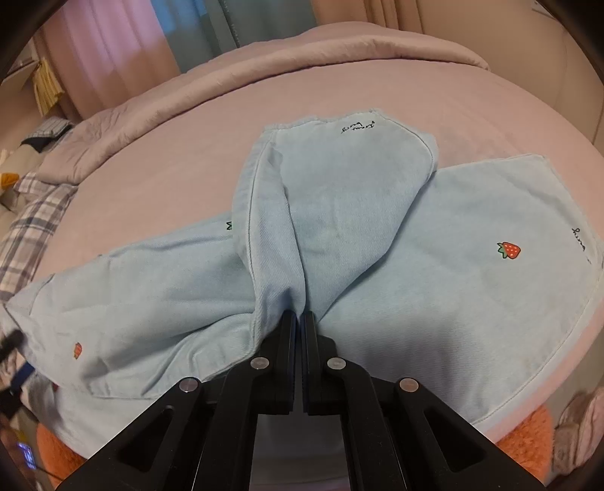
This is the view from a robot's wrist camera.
Report the depth value at point (491, 229). Give it in cm.
~10.9 centimeters
How far apart, point to point, are point (452, 128) and point (220, 277)? Give it in cm.
~26.4 centimeters
From where this photo was taken, how far away is point (452, 128)? Give it in cm.
~18.4 centimeters
What's the range from the camera to point (193, 394)? Give it in cm.
~5.8 centimeters
How far from the camera would you say point (180, 435) is? Give it in cm.
~4.1 centimeters
Point (151, 379) is less than 23 centimeters from camera, true?
yes
Identify the one closer to the camera: point (470, 265) or point (220, 277).
point (470, 265)
